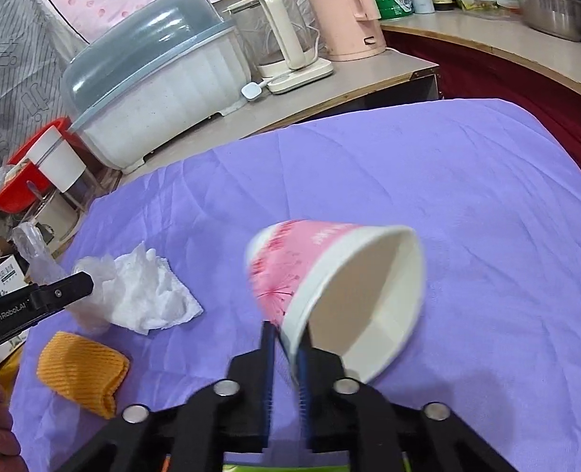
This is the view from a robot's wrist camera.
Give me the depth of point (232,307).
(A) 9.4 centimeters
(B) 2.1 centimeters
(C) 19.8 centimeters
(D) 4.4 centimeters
C

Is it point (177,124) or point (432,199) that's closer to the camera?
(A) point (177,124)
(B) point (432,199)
B

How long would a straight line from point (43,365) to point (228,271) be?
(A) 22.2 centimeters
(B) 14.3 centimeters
A

